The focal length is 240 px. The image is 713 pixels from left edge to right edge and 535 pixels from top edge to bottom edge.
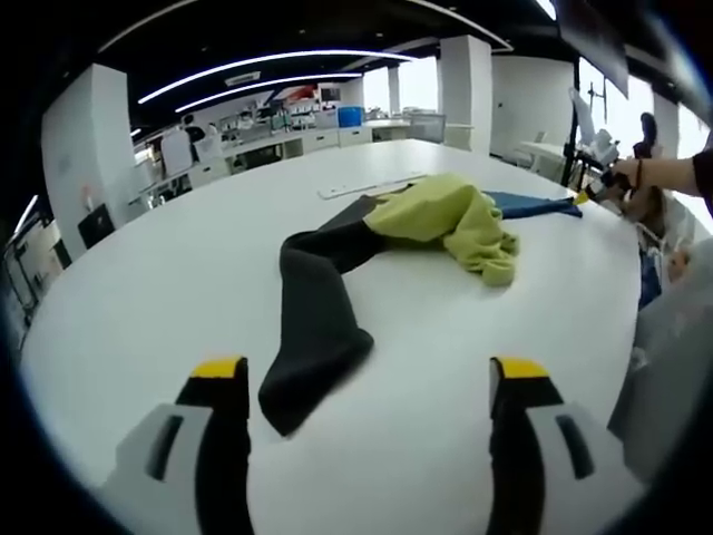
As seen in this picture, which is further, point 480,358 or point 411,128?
point 411,128

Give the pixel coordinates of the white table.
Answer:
(144, 301)

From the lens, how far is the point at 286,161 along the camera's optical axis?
3.003 ft

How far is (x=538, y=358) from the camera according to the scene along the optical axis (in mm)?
162

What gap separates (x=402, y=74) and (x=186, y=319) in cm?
716.7

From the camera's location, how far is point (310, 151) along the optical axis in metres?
2.167

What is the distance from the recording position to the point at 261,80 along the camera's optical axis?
14.794 feet

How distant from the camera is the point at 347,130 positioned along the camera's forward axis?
2253mm

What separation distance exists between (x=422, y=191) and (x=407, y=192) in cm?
2.2

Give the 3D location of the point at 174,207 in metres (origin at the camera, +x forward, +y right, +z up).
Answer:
(0.631, -0.703, 0.198)

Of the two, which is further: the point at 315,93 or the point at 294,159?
the point at 315,93

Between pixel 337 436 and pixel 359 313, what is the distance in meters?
0.122

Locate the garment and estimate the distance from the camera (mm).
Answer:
(446, 217), 272 mm

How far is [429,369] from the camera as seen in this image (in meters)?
0.174

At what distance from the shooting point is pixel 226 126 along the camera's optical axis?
454.5 cm

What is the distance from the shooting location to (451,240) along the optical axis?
0.919 ft

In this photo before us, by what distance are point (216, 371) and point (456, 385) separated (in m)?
0.167

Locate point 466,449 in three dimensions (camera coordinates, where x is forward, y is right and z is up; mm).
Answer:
(114, 70, -132)

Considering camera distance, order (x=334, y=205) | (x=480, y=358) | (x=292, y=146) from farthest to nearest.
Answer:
(x=292, y=146), (x=334, y=205), (x=480, y=358)
